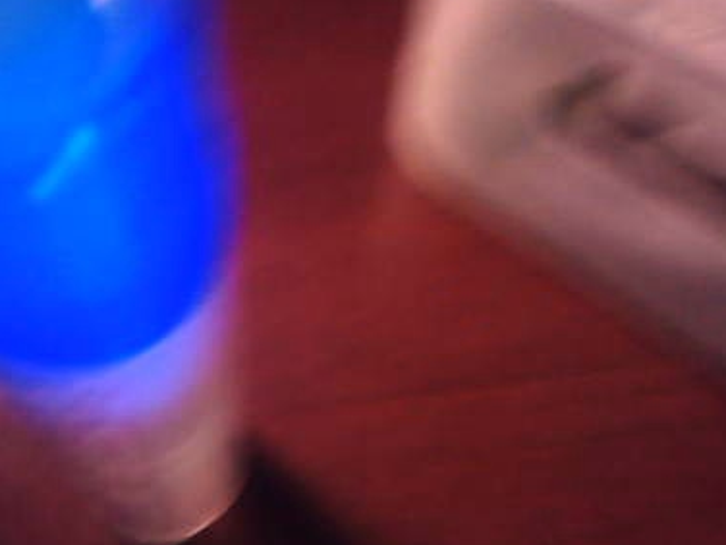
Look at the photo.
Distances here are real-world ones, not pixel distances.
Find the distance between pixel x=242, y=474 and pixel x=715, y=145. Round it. 12 cm
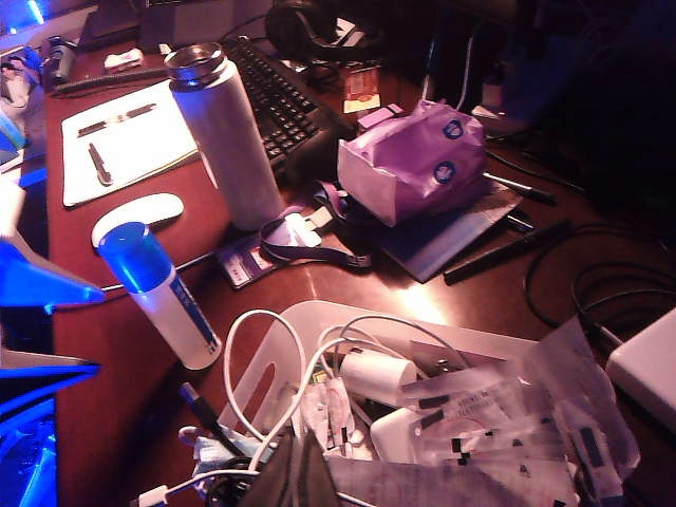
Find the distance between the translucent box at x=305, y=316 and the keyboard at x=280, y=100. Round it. 45 cm
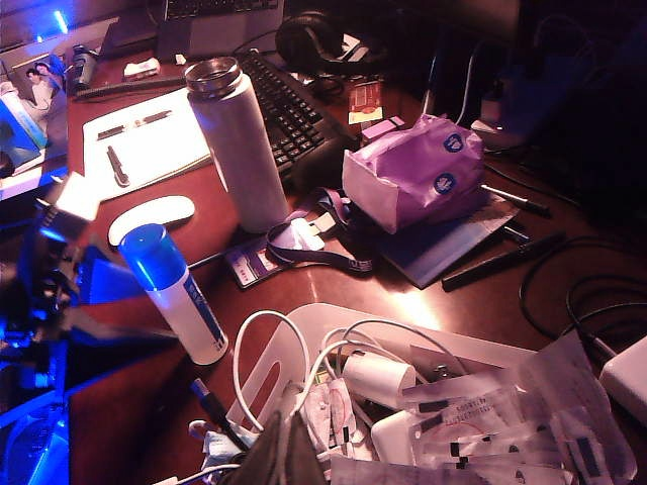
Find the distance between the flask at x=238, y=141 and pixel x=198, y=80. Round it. 7 cm
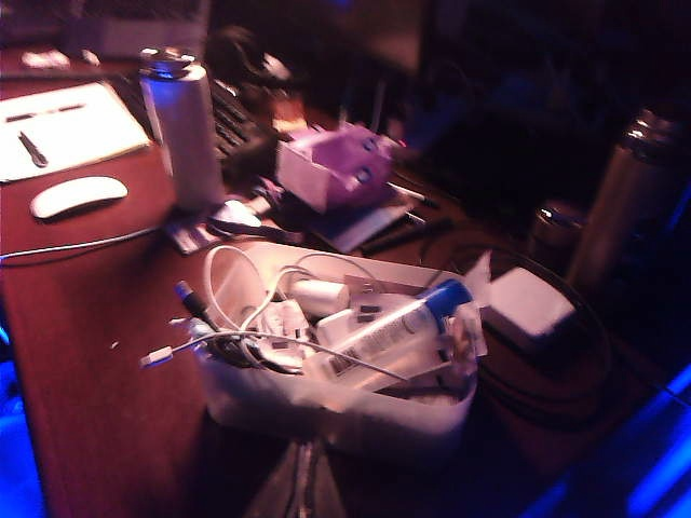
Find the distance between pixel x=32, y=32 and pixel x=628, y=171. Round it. 129 cm
